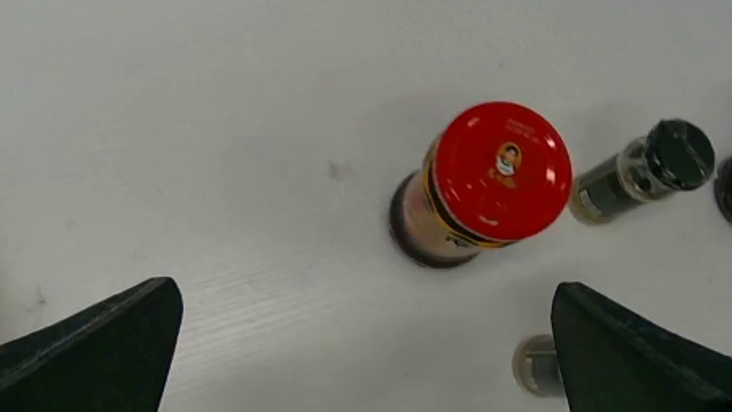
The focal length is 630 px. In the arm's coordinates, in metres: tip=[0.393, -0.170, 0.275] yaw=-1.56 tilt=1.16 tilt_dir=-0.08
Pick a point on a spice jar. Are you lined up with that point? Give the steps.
Spice jar: pixel (489, 187)
Where the gripper would land if lowered straight down: (295, 355)
Error right in the picture ≈ 0.074 m
Error up in the picture ≈ 0.066 m
Picture right, in the arm's axes = (cos(yaw), sin(yaw)) = (cos(-1.56), sin(-1.56)) = (0.011, -1.000)
Picture up, in the arm's axes = (-sin(yaw), cos(yaw)) = (1.000, 0.011)
Move = error right × picture right + error up × picture up = 0.074 × (0.011, -1.000) + 0.066 × (1.000, 0.011) = (0.067, -0.073) m
New position = tip + move = (0.393, -0.170) + (0.067, -0.073) = (0.460, -0.243) m
Length of the move = √(0.067² + (-0.073)²) = 0.099 m
Lined up (within 0.02 m)? 0.099 ≥ 0.02, so no
